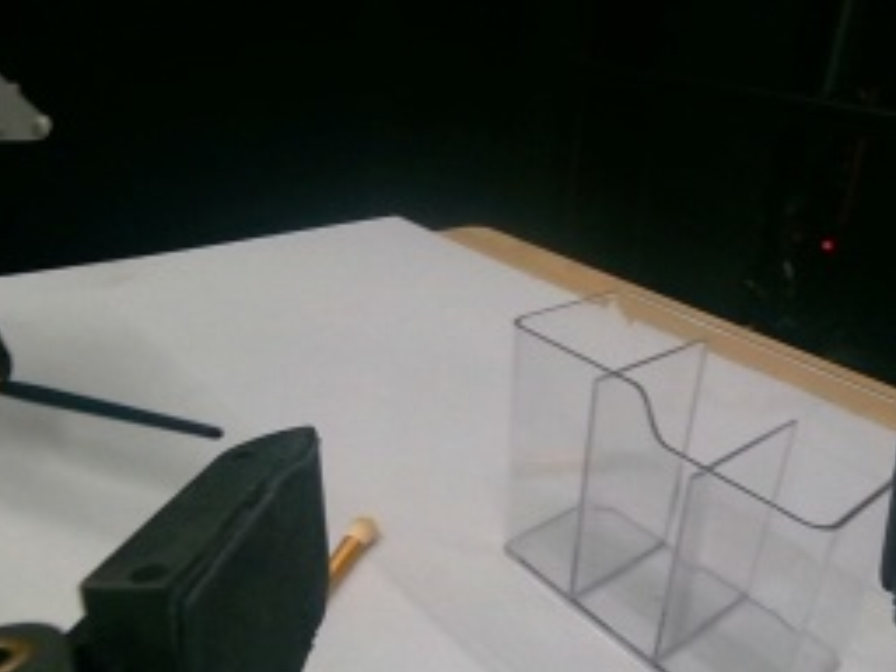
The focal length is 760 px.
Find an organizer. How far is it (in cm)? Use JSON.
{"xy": [747, 561], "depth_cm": 21.8}
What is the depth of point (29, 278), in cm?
53.1
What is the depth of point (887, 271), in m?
1.901
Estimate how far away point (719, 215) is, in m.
1.643
